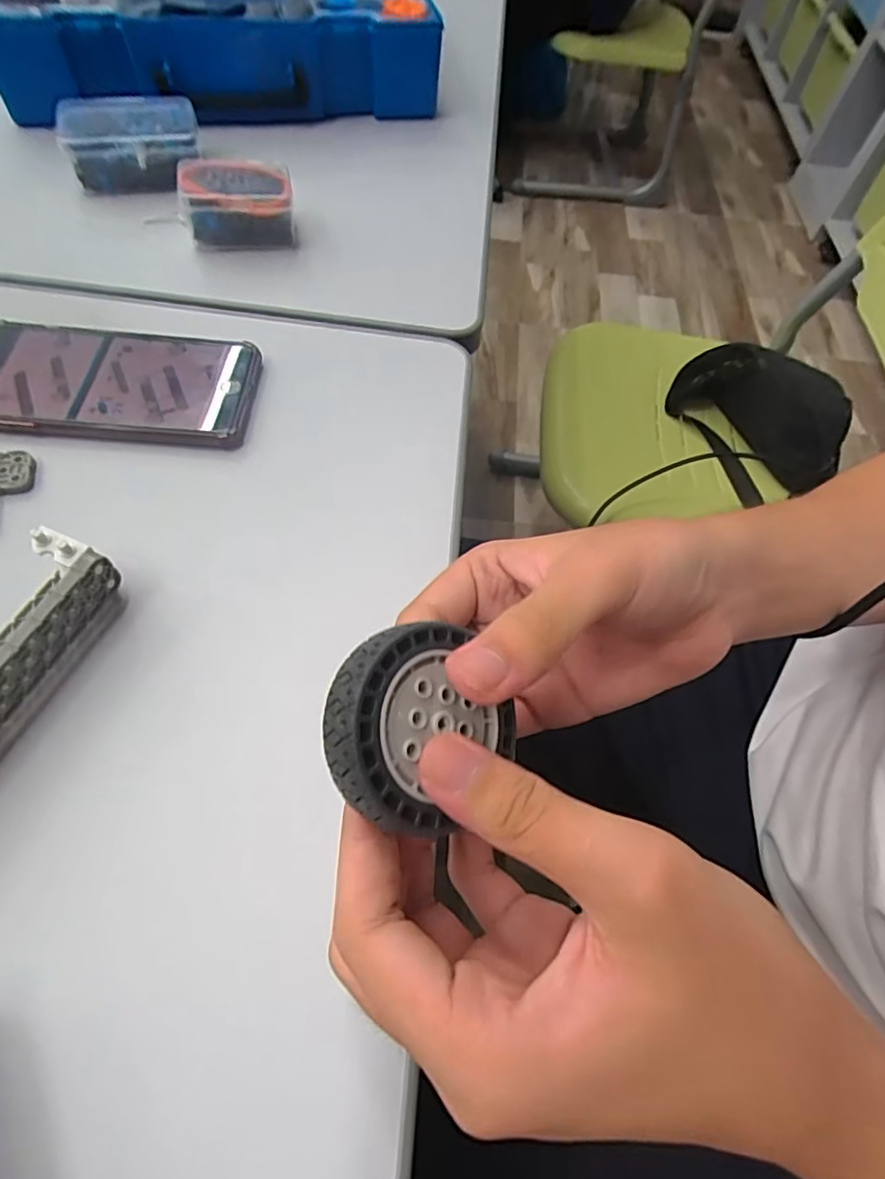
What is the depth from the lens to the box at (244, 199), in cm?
39.6
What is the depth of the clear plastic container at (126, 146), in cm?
42.7
